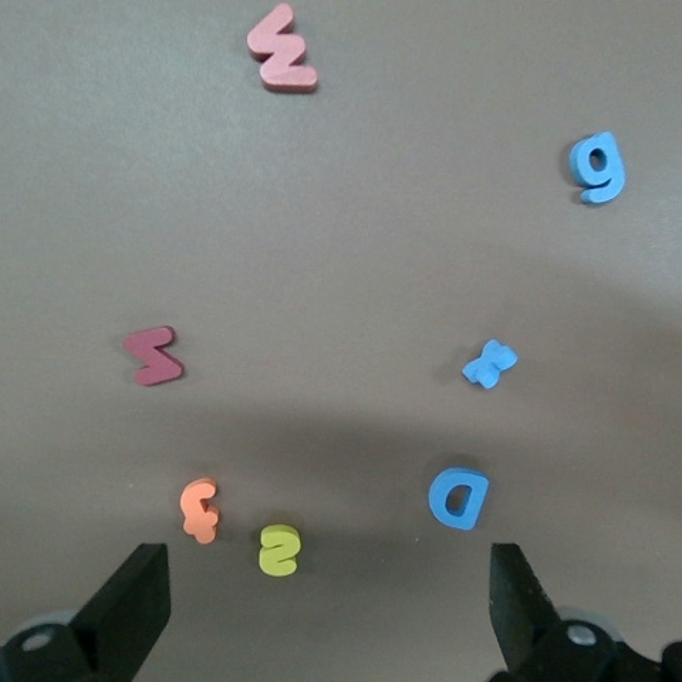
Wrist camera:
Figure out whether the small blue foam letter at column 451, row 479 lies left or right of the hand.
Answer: right
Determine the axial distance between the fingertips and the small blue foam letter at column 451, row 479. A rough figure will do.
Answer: 0.13 m
